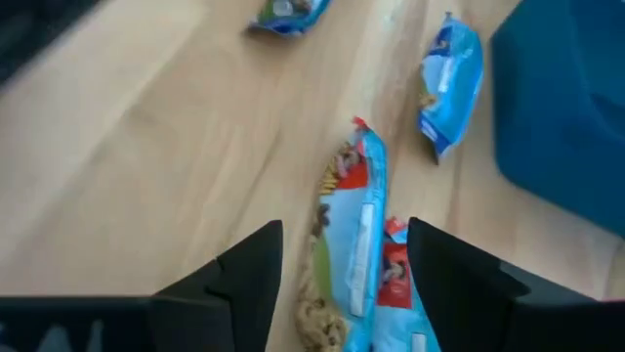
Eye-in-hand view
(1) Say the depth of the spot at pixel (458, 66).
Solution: It's roughly 20 centimetres from the lens.
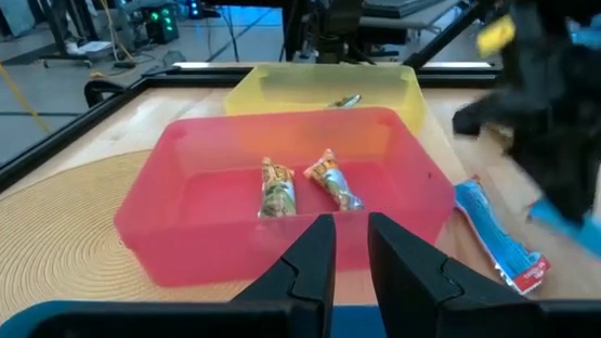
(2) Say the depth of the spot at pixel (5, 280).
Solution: It's roughly 30 centimetres from the lens.
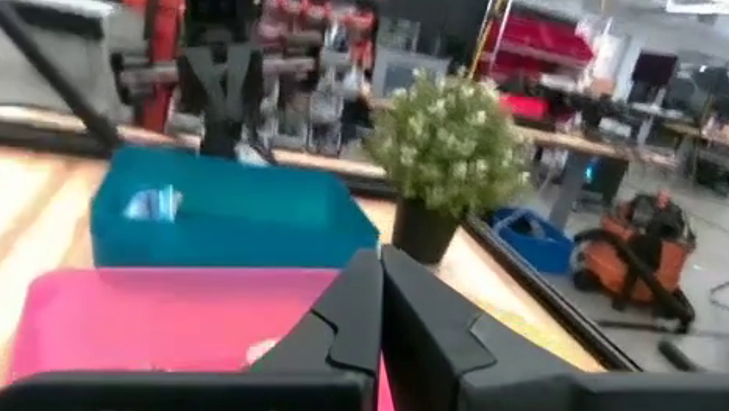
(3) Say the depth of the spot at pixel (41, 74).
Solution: It's roughly 58 centimetres from the lens.
